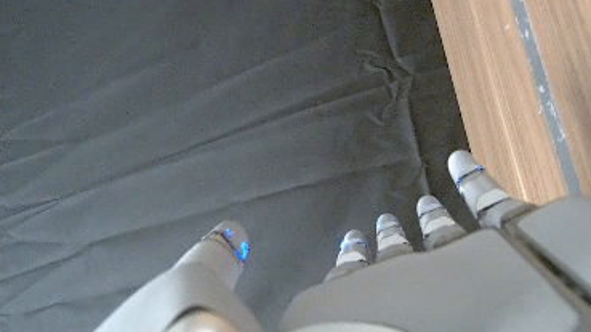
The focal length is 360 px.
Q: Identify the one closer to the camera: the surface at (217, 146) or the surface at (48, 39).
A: the surface at (217, 146)
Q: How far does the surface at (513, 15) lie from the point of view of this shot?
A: roughly 25.2 centimetres
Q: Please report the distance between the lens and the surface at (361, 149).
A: roughly 51.8 centimetres
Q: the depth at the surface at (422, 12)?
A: roughly 52.2 centimetres
